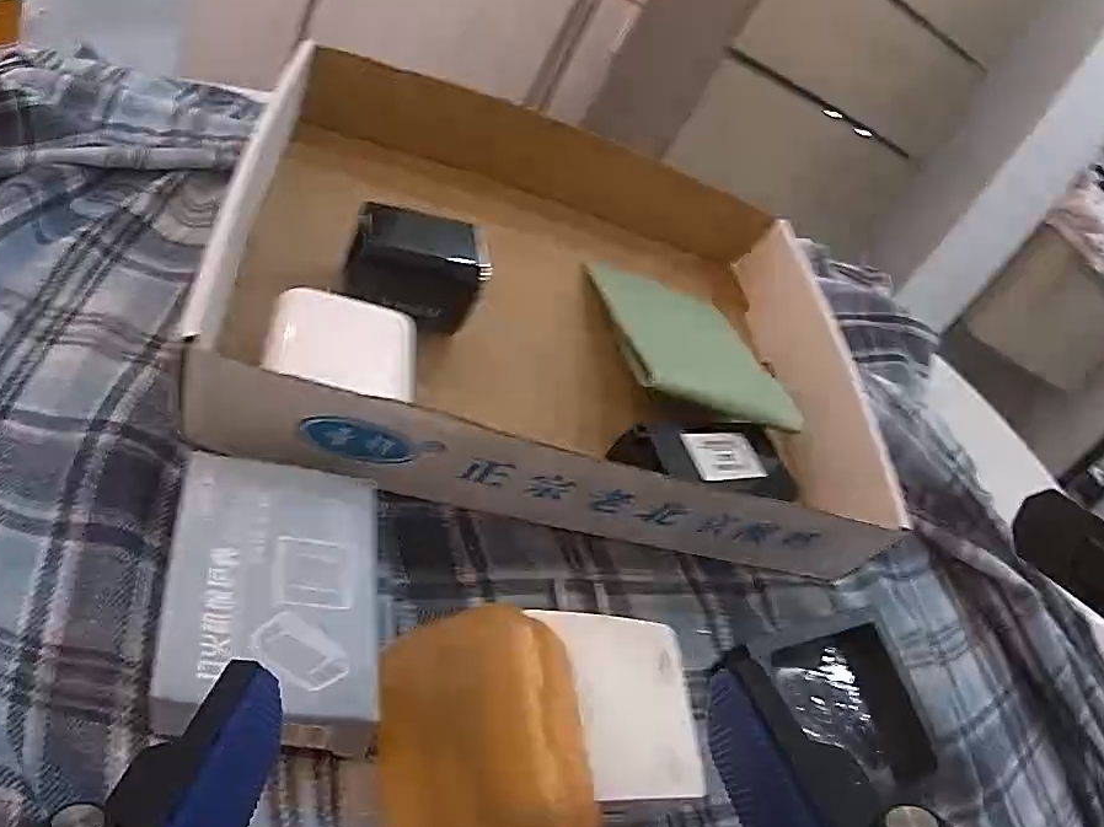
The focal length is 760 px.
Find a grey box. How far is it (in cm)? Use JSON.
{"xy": [276, 603], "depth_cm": 15.4}
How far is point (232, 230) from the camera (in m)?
0.188
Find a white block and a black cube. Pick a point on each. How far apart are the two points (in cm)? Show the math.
White block: pixel (343, 345), depth ≈ 19.7 cm
Black cube: pixel (417, 247), depth ≈ 22.9 cm
Offset in the image plane ≈ 4.0 cm
Depth offset = 22.9 − 19.7 = 3.2 cm
Distance = √(offset in the image plane² + depth offset²) = √(4.0² + 3.2²) = 5.1 cm
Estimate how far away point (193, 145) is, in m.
0.263
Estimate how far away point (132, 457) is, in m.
0.179
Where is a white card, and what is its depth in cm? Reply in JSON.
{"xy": [638, 702], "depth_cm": 17.4}
